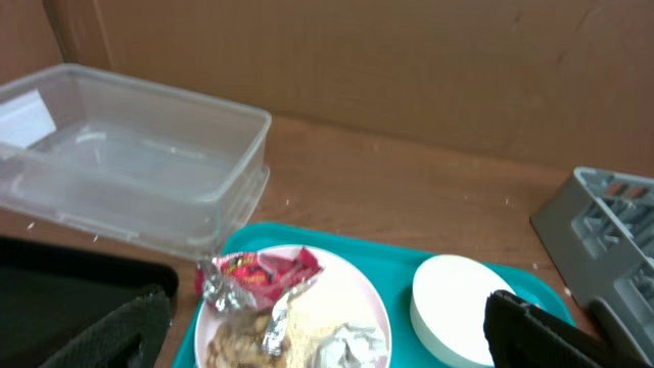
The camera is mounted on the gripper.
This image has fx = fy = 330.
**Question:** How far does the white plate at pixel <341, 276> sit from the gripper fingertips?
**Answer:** 29.0 centimetres

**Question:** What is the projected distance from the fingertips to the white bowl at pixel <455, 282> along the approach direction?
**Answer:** 20.4 centimetres

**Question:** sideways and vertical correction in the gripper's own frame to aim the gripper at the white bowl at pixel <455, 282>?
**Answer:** right 13.8 centimetres, down 18.0 centimetres

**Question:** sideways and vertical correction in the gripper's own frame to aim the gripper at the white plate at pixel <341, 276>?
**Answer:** right 1.6 centimetres, down 18.7 centimetres

